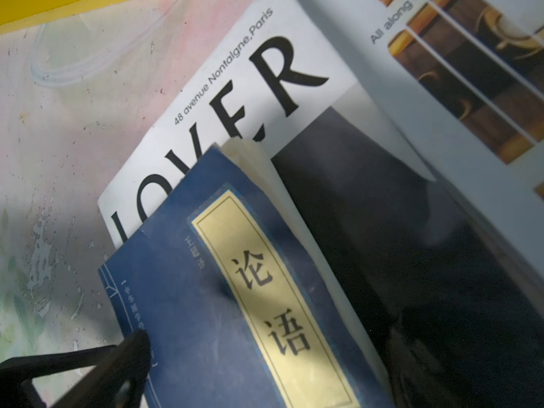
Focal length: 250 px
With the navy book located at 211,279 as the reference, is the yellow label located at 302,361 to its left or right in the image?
right
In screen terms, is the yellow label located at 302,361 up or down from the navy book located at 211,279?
down
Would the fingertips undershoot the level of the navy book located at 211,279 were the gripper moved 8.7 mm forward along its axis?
Yes.
